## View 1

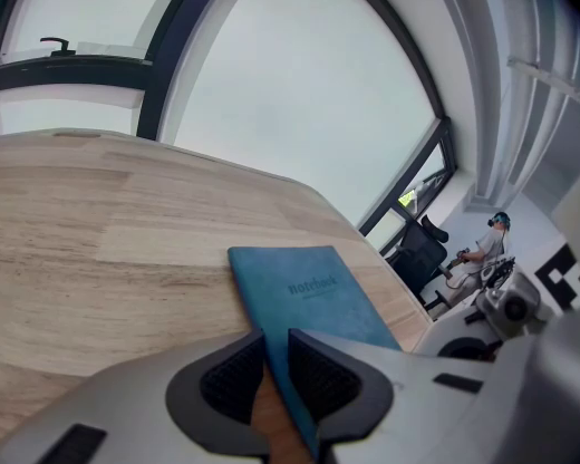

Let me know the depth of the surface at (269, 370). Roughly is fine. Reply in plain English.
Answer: The surface at (269, 370) sits about 9 cm away.
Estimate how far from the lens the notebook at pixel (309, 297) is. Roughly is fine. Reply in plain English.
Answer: Somewhere near 15 cm.
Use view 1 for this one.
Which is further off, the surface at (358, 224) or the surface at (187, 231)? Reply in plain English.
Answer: The surface at (358, 224).
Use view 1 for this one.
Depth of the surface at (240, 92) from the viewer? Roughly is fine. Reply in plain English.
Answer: Depth: 58 cm.
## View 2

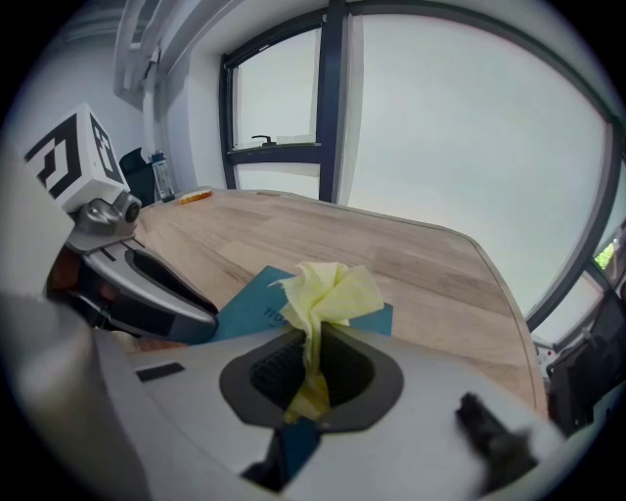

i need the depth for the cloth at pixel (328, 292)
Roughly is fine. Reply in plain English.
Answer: 11 cm from the camera.
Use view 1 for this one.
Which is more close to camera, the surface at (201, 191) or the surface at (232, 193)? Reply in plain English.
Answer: Closer: the surface at (201, 191)
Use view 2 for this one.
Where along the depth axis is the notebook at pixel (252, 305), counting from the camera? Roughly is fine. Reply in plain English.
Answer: 13 cm, roughly.
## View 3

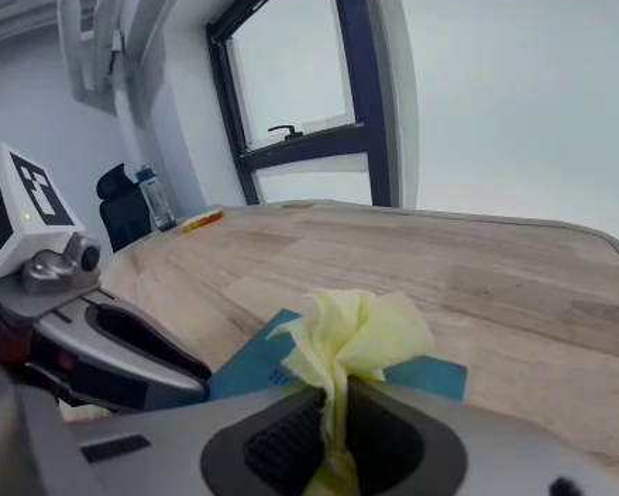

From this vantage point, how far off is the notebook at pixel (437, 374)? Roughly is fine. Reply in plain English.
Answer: It's roughly 9 cm from the lens.
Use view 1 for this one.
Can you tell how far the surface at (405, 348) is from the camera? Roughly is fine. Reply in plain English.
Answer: About 17 cm from the camera.
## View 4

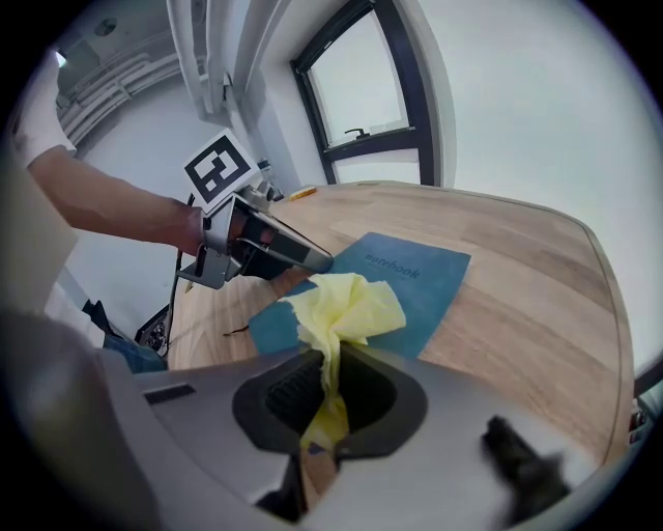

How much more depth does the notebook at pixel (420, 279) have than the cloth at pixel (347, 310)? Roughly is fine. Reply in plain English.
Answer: Roughly 3 cm farther from the camera.
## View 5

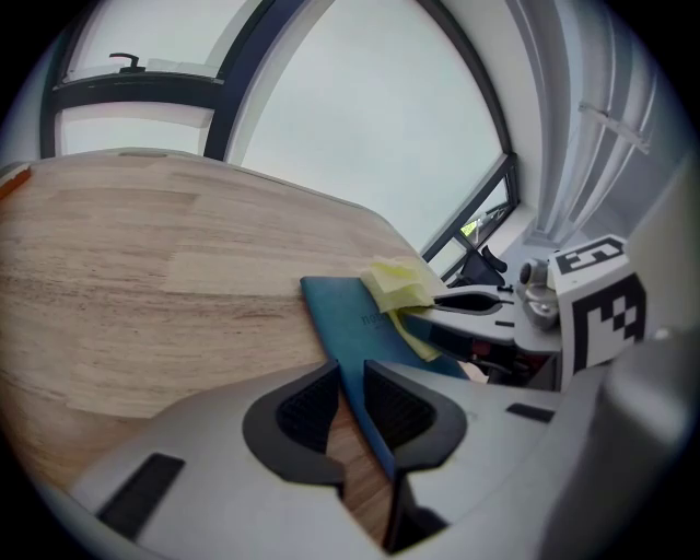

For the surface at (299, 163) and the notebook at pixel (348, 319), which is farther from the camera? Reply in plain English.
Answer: I'd go with the surface at (299, 163).
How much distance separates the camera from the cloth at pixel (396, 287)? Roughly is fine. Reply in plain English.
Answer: I'd say 15 cm.
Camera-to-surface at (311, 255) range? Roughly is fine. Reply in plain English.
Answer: It's about 19 cm away.
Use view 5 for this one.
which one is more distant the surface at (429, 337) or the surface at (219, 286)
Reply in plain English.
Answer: Looks like the surface at (429, 337).
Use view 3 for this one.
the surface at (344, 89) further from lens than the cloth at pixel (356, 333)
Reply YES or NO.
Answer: YES.
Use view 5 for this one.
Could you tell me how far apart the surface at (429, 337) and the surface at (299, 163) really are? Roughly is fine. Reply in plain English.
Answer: Estimated: 82 cm.
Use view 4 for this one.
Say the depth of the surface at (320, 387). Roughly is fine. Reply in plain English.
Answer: Depth: 8 cm.
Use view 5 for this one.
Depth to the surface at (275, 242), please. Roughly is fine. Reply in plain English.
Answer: Looks like 17 cm.
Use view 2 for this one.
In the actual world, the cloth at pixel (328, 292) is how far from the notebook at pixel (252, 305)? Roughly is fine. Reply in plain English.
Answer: Around 7 cm, point to point.
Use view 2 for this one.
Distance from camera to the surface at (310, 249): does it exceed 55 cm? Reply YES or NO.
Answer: NO.
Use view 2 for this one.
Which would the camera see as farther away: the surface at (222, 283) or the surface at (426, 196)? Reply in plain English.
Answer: That would be the surface at (426, 196).
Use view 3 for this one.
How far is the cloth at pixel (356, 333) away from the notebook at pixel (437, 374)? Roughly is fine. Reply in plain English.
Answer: It comes to 5 cm.
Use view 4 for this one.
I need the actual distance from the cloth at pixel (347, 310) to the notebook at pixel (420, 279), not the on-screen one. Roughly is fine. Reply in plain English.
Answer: It comes to 8 cm.
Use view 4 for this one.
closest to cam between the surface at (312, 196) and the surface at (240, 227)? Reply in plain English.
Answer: Should be the surface at (240, 227).
